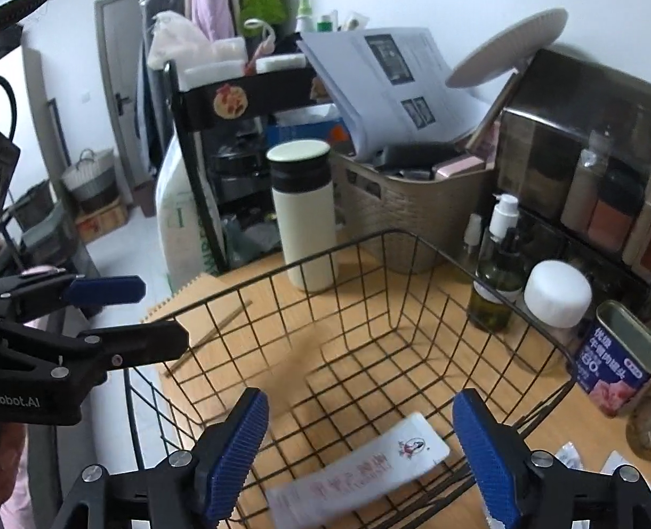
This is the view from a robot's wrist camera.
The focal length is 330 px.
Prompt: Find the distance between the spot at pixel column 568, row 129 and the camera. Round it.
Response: 10in

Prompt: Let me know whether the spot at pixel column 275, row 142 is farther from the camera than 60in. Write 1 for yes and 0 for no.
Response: 0

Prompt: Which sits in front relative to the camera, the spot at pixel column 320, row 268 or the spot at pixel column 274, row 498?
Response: the spot at pixel column 274, row 498

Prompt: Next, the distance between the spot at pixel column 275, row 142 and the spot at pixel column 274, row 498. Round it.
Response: 24in

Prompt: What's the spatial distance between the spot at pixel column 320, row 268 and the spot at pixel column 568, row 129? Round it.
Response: 13in

